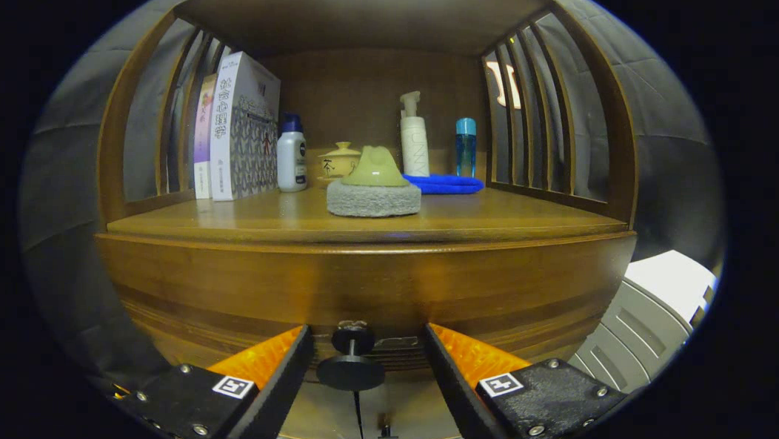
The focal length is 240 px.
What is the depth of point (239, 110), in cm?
25.8
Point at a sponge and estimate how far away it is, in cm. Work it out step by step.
Position in the image: (373, 183)
Endpoints: (332, 181), (409, 181)
Size in pixels = 409 - 332 = 77 px
True size: about 5.9 cm
Distance from the camera = focal length * true size / size in pixels = 240 * 5.9 / 77 = 18.4 cm
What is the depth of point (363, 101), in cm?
42.6
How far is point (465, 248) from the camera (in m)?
0.133
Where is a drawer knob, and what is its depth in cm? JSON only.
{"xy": [351, 367], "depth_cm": 10.5}
